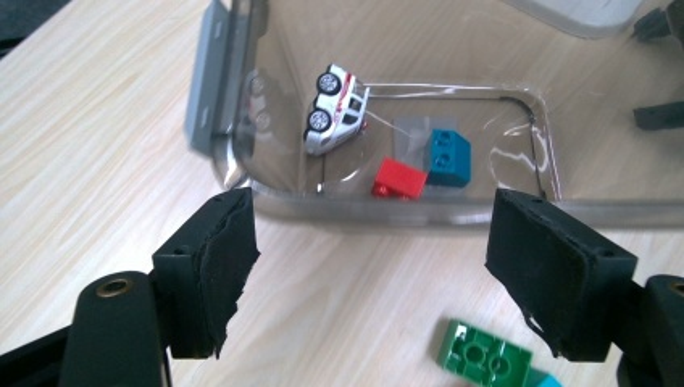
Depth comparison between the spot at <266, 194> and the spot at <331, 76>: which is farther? the spot at <331, 76>
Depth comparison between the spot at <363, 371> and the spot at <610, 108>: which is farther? the spot at <610, 108>
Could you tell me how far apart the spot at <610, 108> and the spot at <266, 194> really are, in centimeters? around 30 cm
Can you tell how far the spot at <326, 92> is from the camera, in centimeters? around 24 cm
